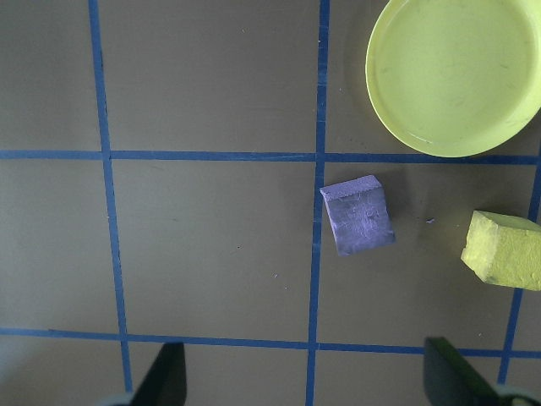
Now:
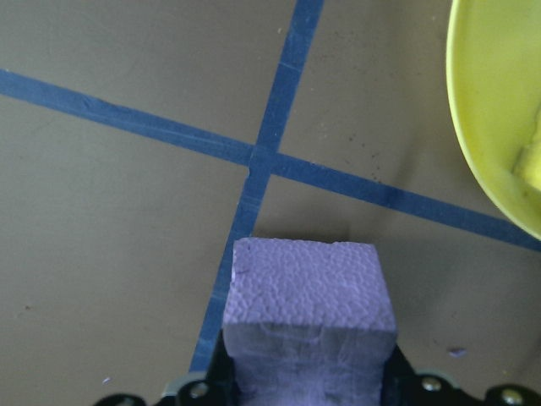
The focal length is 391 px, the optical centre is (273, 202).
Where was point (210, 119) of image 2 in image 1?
[296, 147]
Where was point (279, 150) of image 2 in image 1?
[325, 152]
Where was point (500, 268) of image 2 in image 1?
[433, 175]
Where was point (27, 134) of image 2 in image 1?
[231, 172]
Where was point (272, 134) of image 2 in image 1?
[321, 146]
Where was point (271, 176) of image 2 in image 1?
[325, 162]
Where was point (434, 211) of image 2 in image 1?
[394, 158]
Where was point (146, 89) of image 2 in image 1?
[271, 143]
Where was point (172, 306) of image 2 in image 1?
[298, 230]
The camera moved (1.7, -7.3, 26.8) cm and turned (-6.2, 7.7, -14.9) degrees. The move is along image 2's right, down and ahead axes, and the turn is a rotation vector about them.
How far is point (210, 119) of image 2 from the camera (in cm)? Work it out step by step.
Same point in image 1: (296, 147)
Lens distortion: small
Corrected for the turn = (296, 147) rotated by (6.2, -7.7, 14.9) degrees = (263, 105)
Shift in x = 263 - 210 = 53 px
Pixels from centre = 263 - 273 = -10 px
Depth = (focal length * move right - pixels from centre * move ahead) / shift = (391 * 1.7 - (-10) * 26.8) / 53 = (664.7 - (-268)) / 53 = 932.7 / 53 = 17.6 cm
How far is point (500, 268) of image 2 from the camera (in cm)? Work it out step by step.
Same point in image 1: (433, 175)
Lens distortion: small
Corrected for the turn = (433, 175) rotated by (6.2, -7.7, 14.9) degrees = (383, 169)
Shift in x = 383 - 500 = -117 px
Pixels from centre = 383 - 273 = 110 px
Depth = (focal length * move right - pixels from centre * move ahead) / shift = (391 * 1.7 - 110 * 26.8) / (-117) = (664.7 - 2948) / (-117) = -2283.3 / (-117) = 19.5 cm
